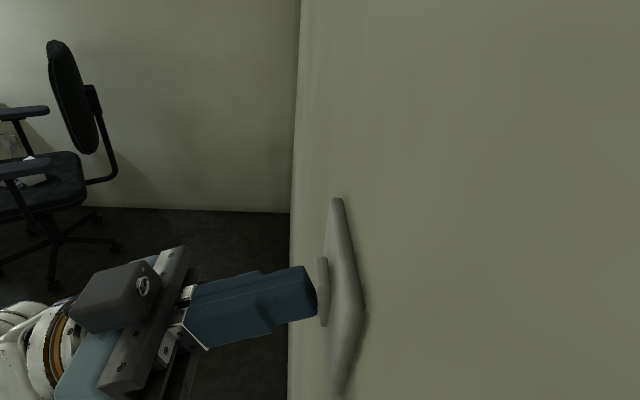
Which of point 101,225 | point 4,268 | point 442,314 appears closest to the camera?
point 442,314

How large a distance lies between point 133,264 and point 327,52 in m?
0.268

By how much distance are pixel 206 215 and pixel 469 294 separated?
2100 millimetres

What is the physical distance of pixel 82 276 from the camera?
156.0 cm

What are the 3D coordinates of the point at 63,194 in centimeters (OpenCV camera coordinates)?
(-107.4, -2.3, 133.6)

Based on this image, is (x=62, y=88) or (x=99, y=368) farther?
(x=62, y=88)

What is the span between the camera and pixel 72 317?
0.565ft

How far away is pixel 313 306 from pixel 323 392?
0.399ft

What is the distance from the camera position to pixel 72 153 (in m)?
1.607

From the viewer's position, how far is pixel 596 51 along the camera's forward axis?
0.131 feet

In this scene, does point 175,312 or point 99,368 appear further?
point 175,312

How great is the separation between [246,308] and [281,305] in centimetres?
2.0

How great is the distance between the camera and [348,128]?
0.202 m

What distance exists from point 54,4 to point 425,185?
1943mm

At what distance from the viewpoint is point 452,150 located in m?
0.074

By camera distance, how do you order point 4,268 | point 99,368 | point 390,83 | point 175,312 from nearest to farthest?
1. point 390,83
2. point 99,368
3. point 175,312
4. point 4,268

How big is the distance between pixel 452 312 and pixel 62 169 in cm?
187.9

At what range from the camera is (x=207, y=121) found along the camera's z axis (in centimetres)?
172.7

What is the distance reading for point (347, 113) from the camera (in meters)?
0.207

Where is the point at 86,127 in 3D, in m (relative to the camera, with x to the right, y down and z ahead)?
(-0.952, -0.296, 1.300)

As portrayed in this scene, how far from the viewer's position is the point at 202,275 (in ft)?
5.362

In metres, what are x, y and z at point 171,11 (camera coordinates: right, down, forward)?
(-0.663, -0.842, 1.425)

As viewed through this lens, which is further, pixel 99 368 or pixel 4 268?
pixel 4 268
